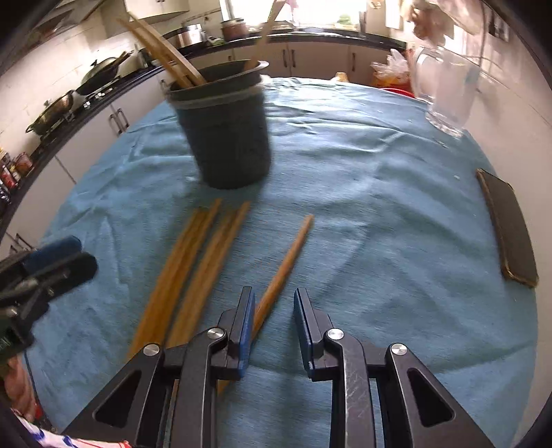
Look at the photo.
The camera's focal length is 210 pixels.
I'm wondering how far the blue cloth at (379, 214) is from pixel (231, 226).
Best guess: 119 millimeters.

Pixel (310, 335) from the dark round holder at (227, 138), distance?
Estimated: 139 millimeters.

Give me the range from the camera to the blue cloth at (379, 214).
Estimated at 156 millimeters.

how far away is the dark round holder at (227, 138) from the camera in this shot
I'd estimate 142 millimeters.

